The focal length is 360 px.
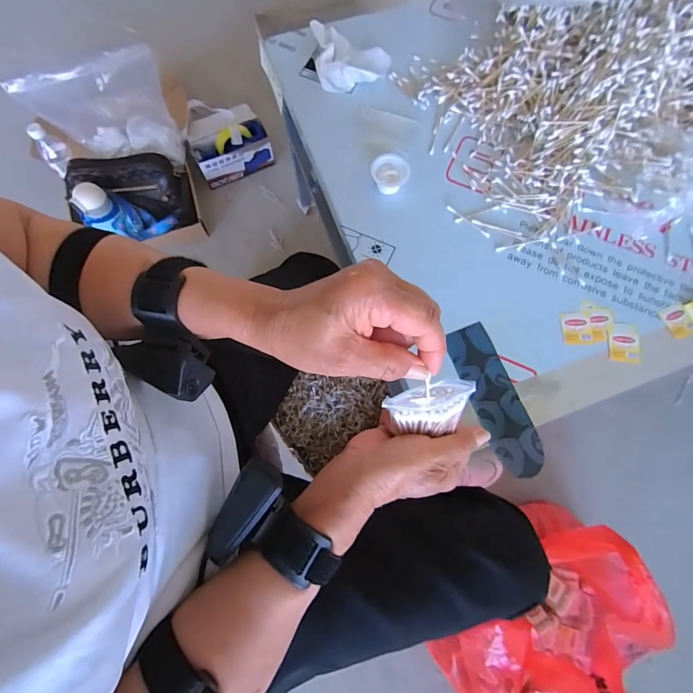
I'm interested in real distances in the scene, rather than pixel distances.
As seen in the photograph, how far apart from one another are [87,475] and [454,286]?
0.462m

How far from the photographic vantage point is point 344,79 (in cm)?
55.7

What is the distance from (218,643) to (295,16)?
848 mm

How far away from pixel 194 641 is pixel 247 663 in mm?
34

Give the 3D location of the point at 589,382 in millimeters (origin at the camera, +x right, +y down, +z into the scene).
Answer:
(310, 46, 457)

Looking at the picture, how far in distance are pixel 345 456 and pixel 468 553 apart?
0.649 feet

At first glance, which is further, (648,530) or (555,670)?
(648,530)

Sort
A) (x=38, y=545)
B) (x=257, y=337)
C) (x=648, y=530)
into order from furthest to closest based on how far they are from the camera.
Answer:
(x=648, y=530), (x=257, y=337), (x=38, y=545)

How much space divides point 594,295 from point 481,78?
0.371m

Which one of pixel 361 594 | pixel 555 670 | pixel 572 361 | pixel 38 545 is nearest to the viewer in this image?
pixel 38 545

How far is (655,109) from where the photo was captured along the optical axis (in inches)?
20.06

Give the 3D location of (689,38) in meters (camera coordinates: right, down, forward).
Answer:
(0.462, -0.414, 0.482)

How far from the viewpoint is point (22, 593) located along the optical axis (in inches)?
5.01

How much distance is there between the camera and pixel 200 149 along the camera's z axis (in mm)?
973

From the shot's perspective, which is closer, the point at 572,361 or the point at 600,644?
the point at 572,361

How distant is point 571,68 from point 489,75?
0.361 ft

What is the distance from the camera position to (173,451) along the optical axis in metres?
0.256

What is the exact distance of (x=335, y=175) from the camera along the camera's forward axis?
0.537 meters

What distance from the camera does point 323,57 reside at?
560mm

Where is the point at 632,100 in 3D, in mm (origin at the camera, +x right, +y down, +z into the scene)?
(392, -336, 490)

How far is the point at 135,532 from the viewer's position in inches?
6.46

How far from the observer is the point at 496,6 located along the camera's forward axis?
22.29 inches

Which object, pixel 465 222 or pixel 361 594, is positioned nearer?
pixel 361 594
